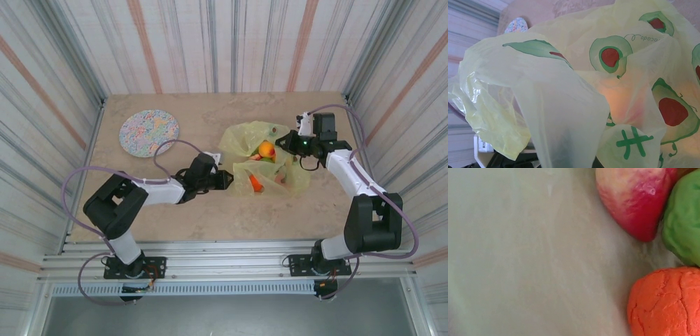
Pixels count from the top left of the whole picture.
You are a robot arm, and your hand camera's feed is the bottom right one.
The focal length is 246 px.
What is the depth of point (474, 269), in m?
0.12
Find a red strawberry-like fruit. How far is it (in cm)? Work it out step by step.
Location: (636, 185)
Edges: (595, 170), (667, 196)
Span in pixels = √((667 - 595)² + (196 - 170)²) = 77 px
Actual span ≈ 5.1 cm
Distance = focal length × actual span / span in pixels = 246 × 5.1 / 77 = 16.3 cm
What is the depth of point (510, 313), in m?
0.13
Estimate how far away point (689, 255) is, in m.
0.15
